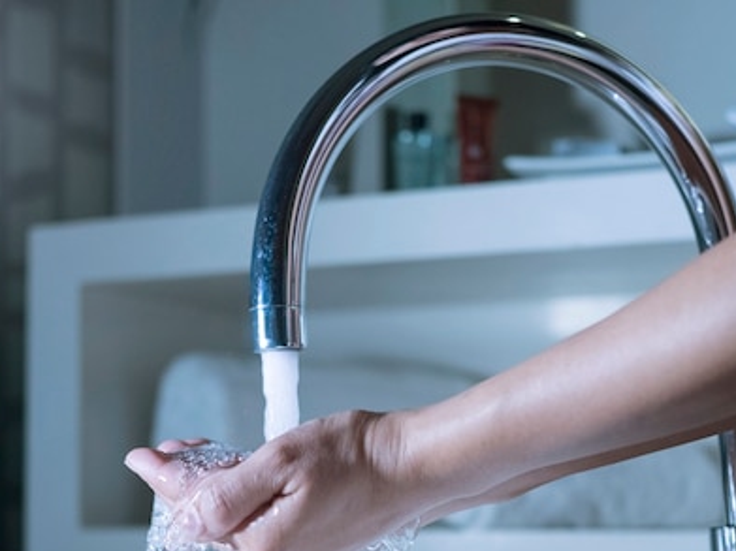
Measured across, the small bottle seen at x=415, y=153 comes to 0.03 m.
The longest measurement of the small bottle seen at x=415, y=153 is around 0.06 m.
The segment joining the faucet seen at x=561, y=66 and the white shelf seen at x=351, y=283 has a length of 0.66 m.
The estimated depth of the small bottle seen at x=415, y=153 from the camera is 1.72 m.
